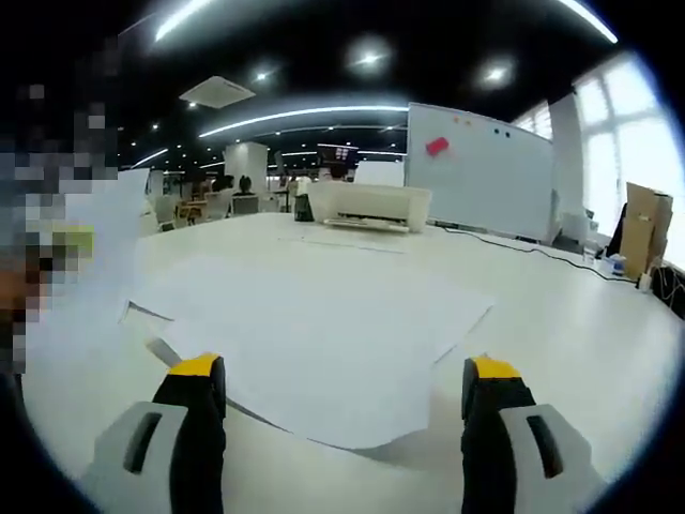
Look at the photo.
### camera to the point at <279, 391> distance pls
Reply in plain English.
It's roughly 11.4 centimetres from the lens.

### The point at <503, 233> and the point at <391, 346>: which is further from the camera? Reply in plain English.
I'd go with the point at <503, 233>.

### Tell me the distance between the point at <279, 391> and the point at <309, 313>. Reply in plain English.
Roughly 9.8 centimetres in a straight line.

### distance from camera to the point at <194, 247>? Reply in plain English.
Somewhere near 41.6 centimetres.

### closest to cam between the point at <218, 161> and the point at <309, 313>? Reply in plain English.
The point at <309, 313> is nearer the lens.

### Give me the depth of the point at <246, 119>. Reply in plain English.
372.6 centimetres.

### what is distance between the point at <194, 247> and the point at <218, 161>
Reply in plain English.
approx 554.3 centimetres

